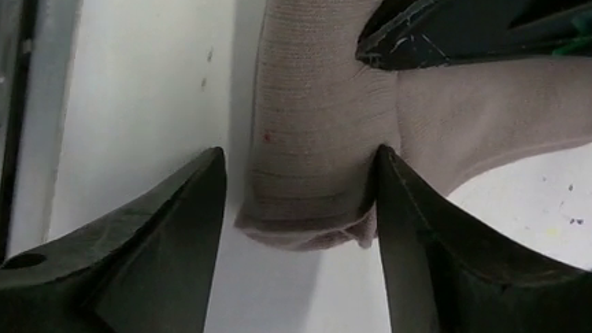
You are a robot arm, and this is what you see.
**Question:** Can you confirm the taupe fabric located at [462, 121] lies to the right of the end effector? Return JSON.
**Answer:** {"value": true}

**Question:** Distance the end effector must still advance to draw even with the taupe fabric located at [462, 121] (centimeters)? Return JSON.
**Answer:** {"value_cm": 1.6}

